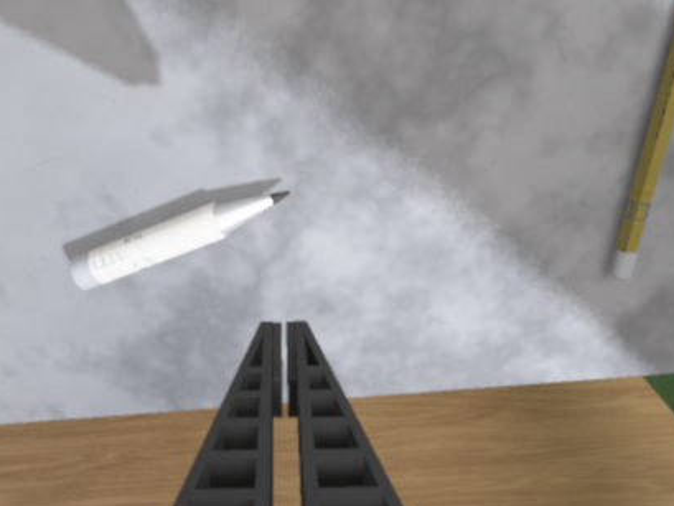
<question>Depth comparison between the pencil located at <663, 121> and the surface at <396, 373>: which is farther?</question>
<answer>Probably the surface at <396, 373>.</answer>
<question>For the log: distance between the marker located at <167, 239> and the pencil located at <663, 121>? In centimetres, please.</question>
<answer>Approximately 18.4 cm.</answer>
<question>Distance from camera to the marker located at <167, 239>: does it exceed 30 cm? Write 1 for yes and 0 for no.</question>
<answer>0</answer>
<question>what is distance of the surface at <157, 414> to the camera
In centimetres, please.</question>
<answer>Its depth is about 63.0 cm.</answer>
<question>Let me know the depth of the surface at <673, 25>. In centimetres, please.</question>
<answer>About 21.9 cm from the camera.</answer>
